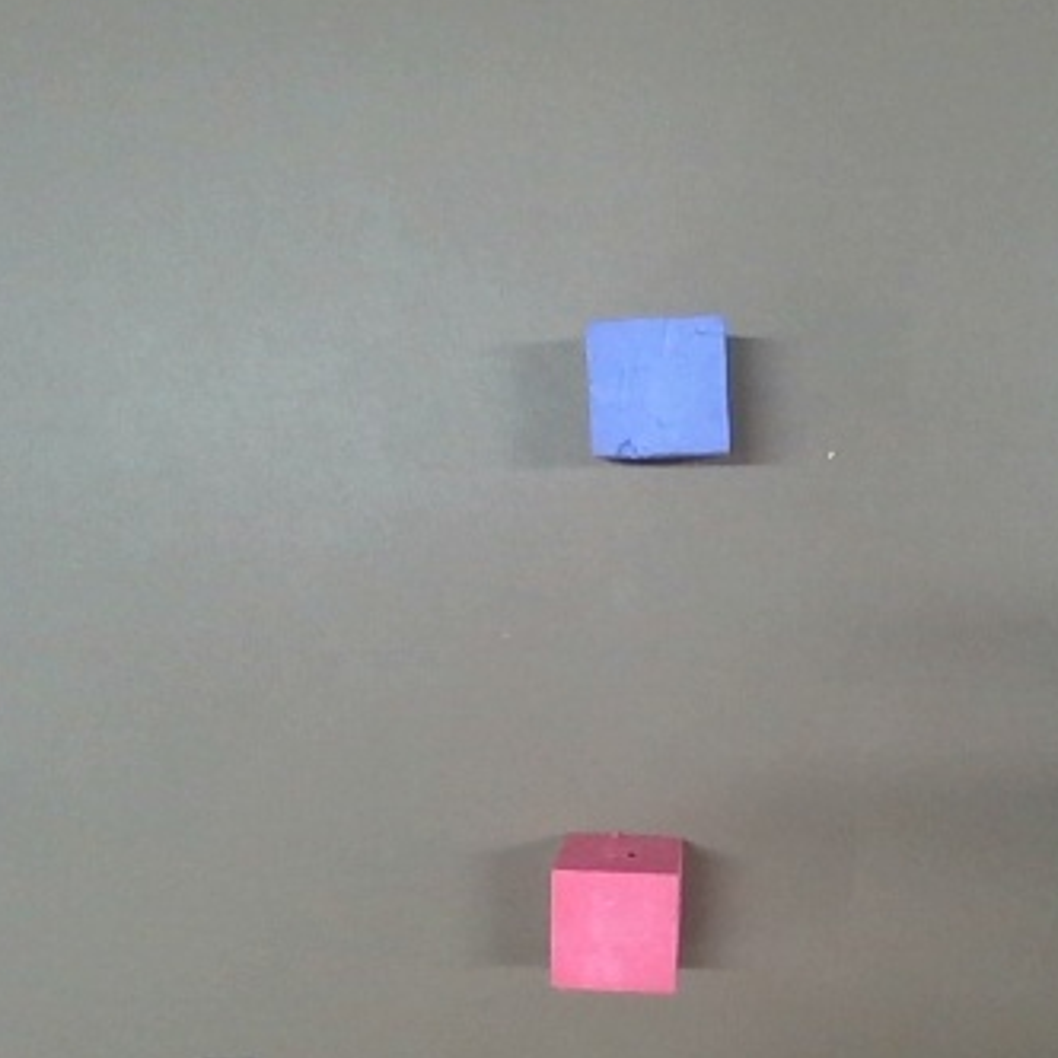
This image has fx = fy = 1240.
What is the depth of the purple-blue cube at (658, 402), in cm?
53.4
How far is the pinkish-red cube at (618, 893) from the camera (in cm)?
60.8
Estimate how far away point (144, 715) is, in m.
0.629
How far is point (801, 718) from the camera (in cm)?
62.6
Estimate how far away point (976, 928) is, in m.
0.642
